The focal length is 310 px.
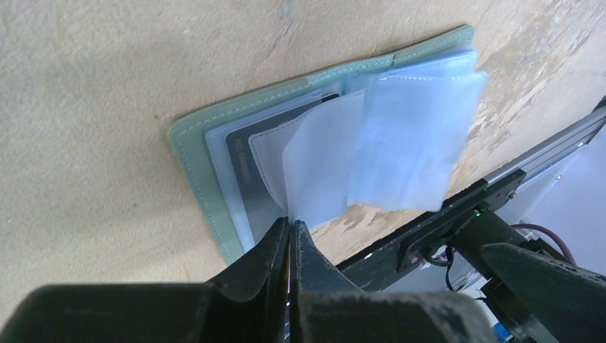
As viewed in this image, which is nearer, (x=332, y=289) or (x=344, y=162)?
(x=332, y=289)

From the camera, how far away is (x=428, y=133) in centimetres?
17.0

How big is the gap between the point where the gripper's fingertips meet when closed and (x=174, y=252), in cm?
6.3

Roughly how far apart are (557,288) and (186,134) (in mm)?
161

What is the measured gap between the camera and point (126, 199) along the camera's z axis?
121mm

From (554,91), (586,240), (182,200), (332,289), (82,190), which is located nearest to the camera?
(332,289)

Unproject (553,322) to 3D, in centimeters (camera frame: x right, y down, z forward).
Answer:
(11.0, 6.6, 13.6)

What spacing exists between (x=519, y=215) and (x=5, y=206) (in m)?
0.701

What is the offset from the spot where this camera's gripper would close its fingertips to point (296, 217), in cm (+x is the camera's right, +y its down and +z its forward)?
(0.2, -0.2, 0.7)

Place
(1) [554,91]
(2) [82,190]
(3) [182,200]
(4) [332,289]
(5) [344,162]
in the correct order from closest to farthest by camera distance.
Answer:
(4) [332,289], (2) [82,190], (3) [182,200], (5) [344,162], (1) [554,91]

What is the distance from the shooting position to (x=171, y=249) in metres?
0.154

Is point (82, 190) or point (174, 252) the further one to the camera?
point (174, 252)

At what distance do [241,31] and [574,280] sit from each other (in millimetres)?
155

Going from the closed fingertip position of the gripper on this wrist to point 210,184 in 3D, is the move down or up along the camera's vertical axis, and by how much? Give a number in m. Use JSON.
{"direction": "up", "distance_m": 0.020}

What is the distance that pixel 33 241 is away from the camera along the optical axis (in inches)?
4.41

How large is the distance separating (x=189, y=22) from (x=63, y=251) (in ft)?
0.338

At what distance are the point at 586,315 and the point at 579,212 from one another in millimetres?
546

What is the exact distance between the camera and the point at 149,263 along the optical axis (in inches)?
5.99

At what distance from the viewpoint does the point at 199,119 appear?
114 mm

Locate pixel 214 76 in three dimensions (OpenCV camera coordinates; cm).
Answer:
(-3.3, -3.4, 10.7)

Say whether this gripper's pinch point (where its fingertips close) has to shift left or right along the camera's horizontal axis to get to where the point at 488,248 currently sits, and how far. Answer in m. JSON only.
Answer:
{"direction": "right", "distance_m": 0.090}

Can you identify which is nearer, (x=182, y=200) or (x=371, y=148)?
(x=182, y=200)

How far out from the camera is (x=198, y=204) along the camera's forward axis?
141 mm

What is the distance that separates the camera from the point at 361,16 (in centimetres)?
12.3

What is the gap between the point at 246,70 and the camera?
112 millimetres

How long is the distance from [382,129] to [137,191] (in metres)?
0.121

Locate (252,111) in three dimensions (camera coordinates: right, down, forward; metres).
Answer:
(-0.022, -0.025, 0.124)
